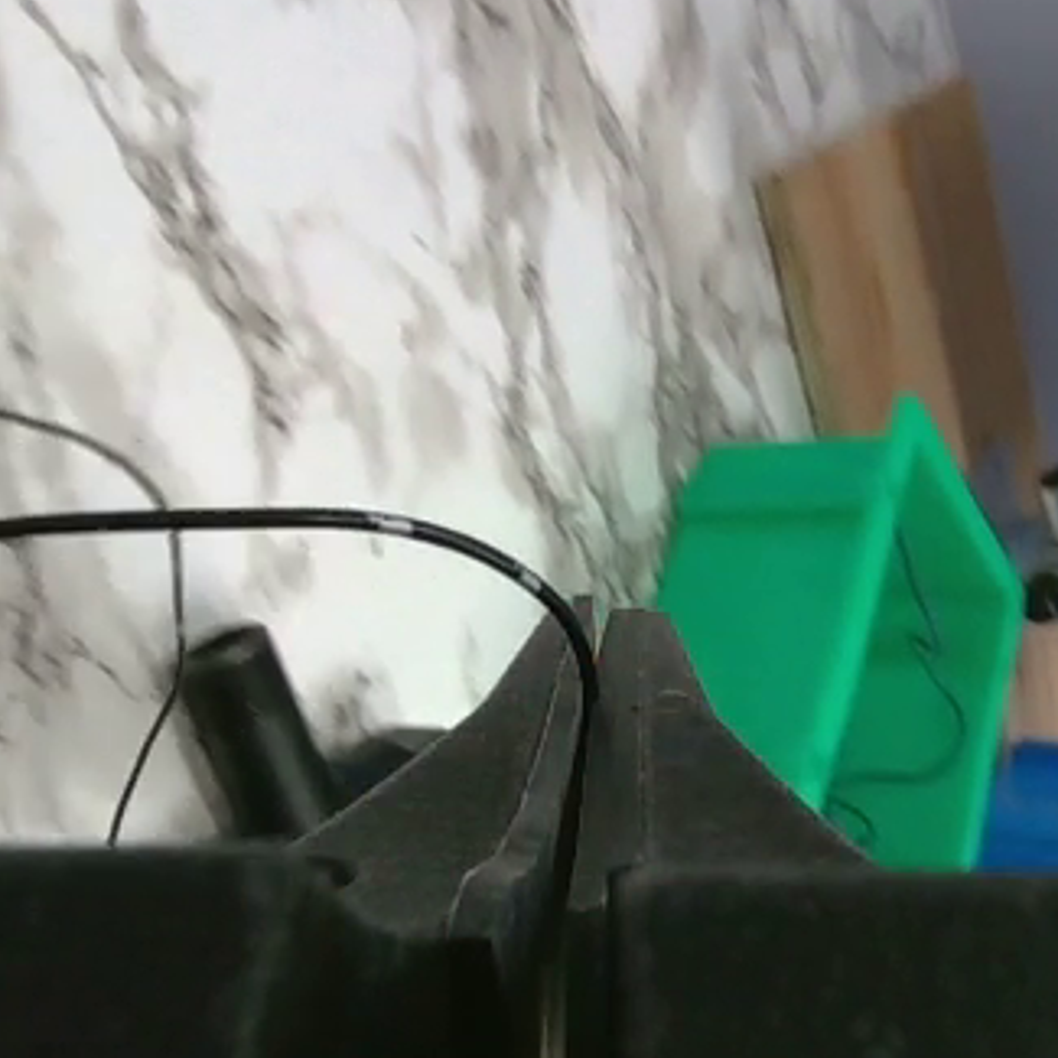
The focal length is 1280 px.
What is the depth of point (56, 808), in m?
0.244
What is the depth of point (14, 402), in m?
0.241
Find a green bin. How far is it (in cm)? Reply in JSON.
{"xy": [841, 597], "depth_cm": 35.9}
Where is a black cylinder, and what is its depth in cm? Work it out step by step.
Position in the image: (278, 786)
Endpoints: (206, 756), (300, 718)
Span in pixels = sqrt((300 - 206)**2 + (756 - 718)**2) = 101 px
Actual span ~ 2.0 cm
Depth = focal length * actual span / span in pixels = 1280 * 2.0 / 101 = 25.3 cm
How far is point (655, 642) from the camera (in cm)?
12.9
